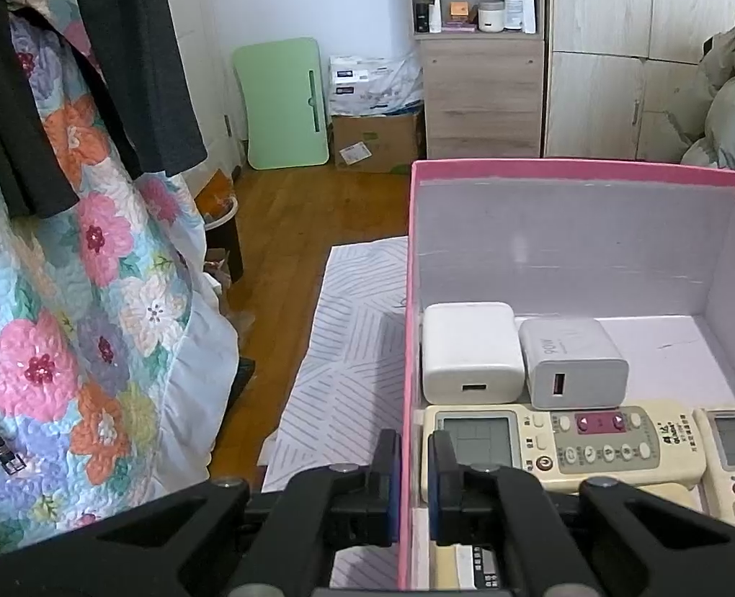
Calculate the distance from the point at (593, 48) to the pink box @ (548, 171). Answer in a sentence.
The straight-line distance between the point at (593, 48) and the pink box @ (548, 171) is 5.9 feet.
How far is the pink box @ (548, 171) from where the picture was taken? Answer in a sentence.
The pink box @ (548, 171) is at a depth of 0.9 feet.
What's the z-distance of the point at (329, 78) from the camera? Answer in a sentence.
The image puts the point at (329, 78) at a depth of 6.6 feet.
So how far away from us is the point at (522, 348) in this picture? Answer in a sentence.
The image puts the point at (522, 348) at a depth of 0.9 feet.
